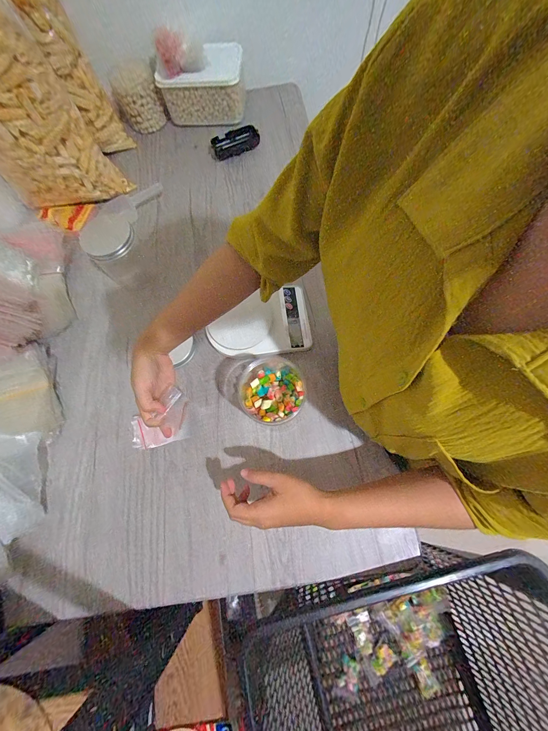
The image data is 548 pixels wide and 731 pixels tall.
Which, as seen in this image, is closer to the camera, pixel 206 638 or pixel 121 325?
pixel 121 325

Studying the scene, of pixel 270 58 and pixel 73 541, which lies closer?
pixel 73 541

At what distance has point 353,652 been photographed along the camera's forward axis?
0.58 metres

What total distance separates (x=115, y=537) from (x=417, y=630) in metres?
0.61

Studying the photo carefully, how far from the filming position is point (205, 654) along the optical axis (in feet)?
2.06

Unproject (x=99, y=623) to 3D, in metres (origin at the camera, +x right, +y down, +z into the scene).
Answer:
(-0.243, 0.359, 0.381)

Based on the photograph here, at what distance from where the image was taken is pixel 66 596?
407mm

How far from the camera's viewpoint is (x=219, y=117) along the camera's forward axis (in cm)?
65.6

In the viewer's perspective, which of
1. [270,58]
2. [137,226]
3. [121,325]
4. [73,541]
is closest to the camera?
[73,541]

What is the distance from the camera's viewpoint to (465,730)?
1.787ft

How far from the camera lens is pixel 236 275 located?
368mm

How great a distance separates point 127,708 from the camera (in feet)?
0.93

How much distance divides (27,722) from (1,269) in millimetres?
600

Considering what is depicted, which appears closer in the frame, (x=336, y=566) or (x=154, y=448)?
(x=336, y=566)

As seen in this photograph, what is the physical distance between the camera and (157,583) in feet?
1.31

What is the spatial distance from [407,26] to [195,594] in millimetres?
606

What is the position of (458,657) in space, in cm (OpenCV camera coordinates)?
(39.2, 61.9, 58.0)

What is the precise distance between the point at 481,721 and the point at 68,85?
150.3 cm

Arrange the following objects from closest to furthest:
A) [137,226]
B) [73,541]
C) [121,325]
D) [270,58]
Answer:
[73,541] → [121,325] → [137,226] → [270,58]

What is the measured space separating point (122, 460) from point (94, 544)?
12.8cm

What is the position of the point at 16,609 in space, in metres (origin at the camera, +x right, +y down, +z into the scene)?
(-0.365, 0.346, 0.387)

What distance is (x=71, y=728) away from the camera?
0.827 ft

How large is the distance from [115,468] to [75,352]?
9.38 inches
